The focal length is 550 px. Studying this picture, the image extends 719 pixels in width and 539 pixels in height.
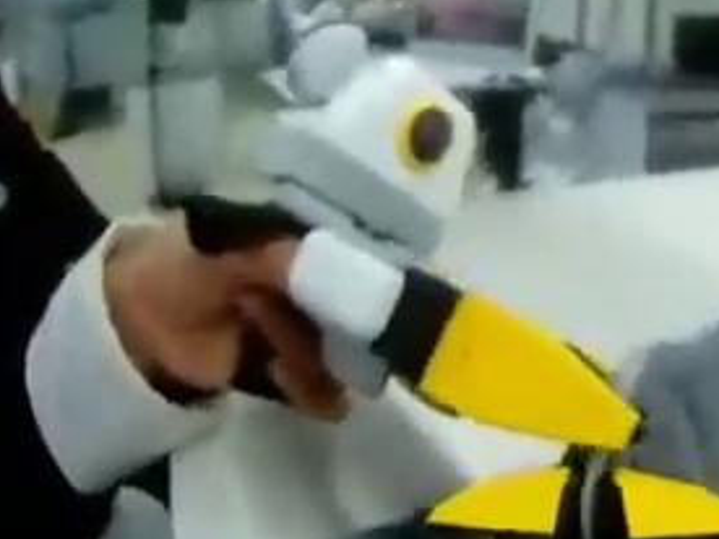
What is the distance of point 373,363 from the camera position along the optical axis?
15.9 cm

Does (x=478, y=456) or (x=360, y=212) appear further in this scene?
(x=478, y=456)

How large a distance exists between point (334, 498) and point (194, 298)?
95 millimetres

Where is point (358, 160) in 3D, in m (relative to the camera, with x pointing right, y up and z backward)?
(-0.001, 0.033, -0.168)

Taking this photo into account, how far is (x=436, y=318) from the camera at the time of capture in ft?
0.438

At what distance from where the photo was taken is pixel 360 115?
6.62 inches

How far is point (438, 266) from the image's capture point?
41.4cm

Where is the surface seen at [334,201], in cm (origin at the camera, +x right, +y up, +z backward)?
(-0.8, 2.1, -17.4)

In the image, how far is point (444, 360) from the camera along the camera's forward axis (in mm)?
131

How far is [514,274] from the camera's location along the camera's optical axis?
39.0 cm

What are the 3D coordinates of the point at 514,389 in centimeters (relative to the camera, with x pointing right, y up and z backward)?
(3.5, -2.8, -12.2)

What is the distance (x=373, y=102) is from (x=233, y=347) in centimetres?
10.8

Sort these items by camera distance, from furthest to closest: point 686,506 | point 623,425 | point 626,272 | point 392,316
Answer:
point 626,272, point 392,316, point 623,425, point 686,506

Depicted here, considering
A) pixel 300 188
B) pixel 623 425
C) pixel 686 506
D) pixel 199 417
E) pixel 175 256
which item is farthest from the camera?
pixel 199 417

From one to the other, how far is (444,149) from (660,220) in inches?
15.16

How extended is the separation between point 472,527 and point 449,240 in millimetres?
381

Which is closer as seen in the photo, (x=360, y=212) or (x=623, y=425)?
(x=623, y=425)

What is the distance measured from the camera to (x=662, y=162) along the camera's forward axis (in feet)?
6.389

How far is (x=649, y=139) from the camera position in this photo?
1.911 metres

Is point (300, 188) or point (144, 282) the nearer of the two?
point (300, 188)

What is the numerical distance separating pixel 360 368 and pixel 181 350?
88 millimetres

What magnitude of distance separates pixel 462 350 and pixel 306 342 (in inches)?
3.09

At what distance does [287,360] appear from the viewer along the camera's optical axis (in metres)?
0.199
